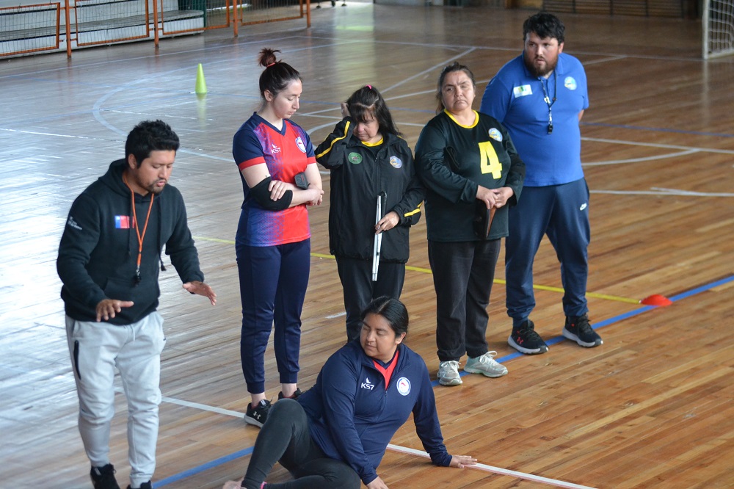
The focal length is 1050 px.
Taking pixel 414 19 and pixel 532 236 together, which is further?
pixel 414 19

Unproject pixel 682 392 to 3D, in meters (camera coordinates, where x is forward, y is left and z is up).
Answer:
(5.93, -1.79, -0.84)

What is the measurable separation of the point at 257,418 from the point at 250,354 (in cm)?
36

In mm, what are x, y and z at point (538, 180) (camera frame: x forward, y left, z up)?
(6387, -1046, 388)

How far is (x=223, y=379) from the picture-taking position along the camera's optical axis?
6.32 metres

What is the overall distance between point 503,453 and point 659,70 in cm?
1475

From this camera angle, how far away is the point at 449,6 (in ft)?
106

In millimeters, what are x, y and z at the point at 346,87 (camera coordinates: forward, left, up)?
(17938, 346, 2699)

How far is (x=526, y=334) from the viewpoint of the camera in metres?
6.65

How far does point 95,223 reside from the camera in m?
4.32

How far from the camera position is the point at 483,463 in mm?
5141

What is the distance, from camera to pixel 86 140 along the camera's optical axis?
551 inches

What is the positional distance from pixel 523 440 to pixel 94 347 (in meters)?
2.27

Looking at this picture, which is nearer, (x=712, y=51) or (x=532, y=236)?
(x=532, y=236)

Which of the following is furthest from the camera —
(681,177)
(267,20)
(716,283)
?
(267,20)

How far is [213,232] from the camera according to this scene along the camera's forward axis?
31.8ft

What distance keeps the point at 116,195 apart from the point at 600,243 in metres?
5.55

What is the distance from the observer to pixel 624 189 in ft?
35.6

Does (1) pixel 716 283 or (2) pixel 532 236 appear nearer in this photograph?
(2) pixel 532 236

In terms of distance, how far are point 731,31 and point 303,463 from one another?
772 inches

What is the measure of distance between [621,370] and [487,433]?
123cm

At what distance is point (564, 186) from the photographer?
643 cm

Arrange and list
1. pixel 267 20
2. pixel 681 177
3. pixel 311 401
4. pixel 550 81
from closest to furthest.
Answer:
pixel 311 401 → pixel 550 81 → pixel 681 177 → pixel 267 20
